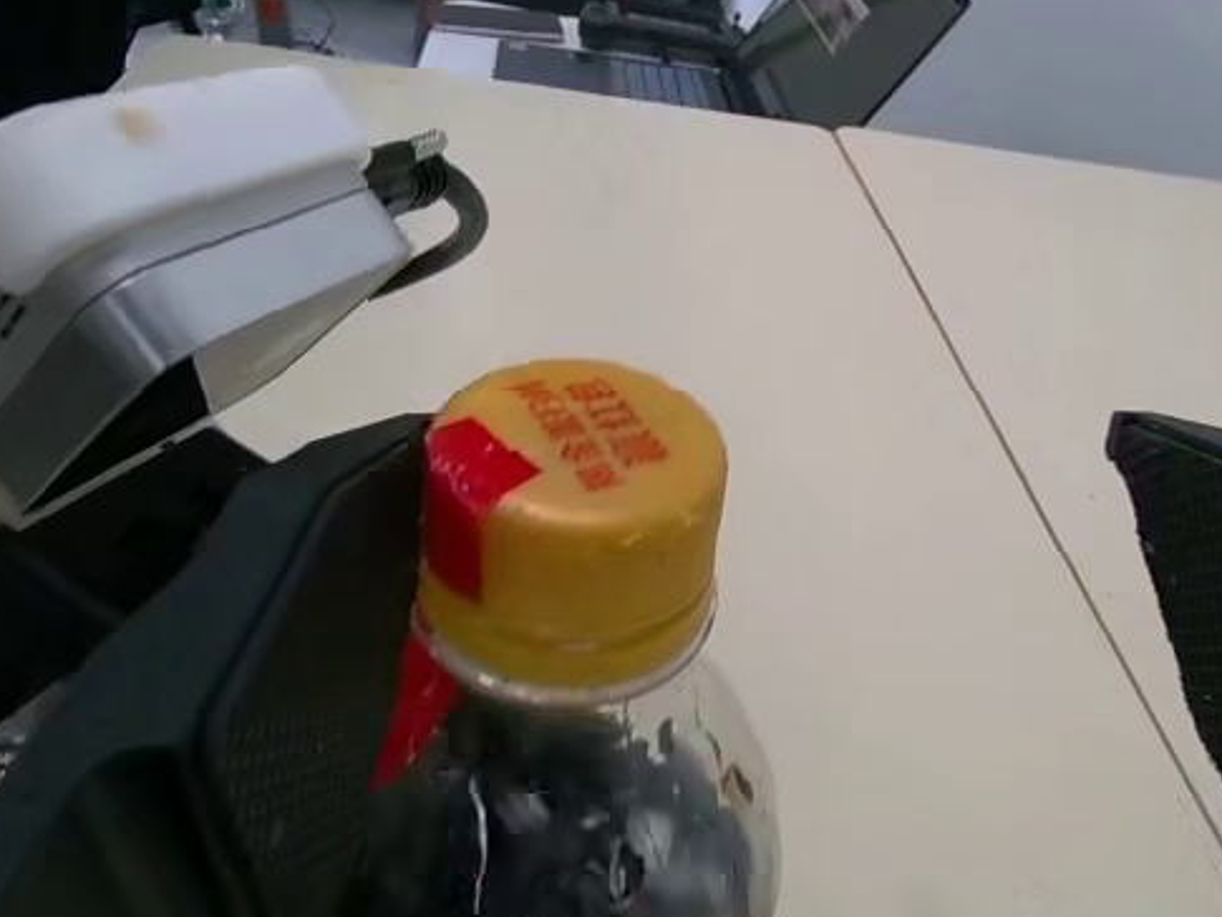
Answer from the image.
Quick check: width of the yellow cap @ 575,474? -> approximately 2.7 cm
